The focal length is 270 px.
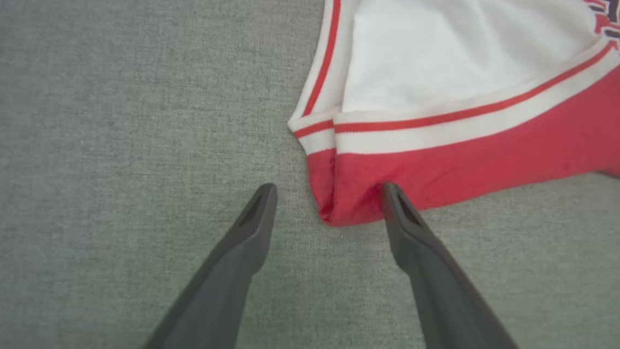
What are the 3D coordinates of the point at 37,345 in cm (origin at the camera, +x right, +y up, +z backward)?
(-10.8, -6.7, -10.0)

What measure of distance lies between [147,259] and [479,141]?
0.153 m

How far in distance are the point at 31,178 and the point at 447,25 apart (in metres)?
0.198

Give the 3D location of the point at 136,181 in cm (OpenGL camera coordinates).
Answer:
(-7.1, -0.3, -10.9)

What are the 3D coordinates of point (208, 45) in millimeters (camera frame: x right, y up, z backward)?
(-46, 58, -119)

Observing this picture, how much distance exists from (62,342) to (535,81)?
242mm

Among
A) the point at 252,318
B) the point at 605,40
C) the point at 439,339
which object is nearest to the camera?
the point at 439,339

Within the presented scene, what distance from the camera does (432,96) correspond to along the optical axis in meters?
0.122

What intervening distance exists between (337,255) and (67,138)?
12.3cm

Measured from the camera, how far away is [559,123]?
12.5cm

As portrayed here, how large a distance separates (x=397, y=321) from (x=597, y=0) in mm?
219

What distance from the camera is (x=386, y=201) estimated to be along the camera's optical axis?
0.098 meters

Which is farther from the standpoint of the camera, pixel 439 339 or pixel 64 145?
pixel 64 145

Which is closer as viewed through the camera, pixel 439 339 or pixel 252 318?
pixel 439 339

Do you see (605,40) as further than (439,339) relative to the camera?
Yes

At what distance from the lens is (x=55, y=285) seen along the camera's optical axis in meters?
0.103

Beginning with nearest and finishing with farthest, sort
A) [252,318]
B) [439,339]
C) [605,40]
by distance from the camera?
[439,339] → [252,318] → [605,40]

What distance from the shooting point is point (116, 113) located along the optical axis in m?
0.112

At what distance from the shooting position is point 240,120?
4.55 inches

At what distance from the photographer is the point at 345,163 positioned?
0.112 metres

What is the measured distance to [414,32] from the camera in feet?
0.409

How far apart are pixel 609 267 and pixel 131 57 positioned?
0.255 metres

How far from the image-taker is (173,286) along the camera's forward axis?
0.349 feet
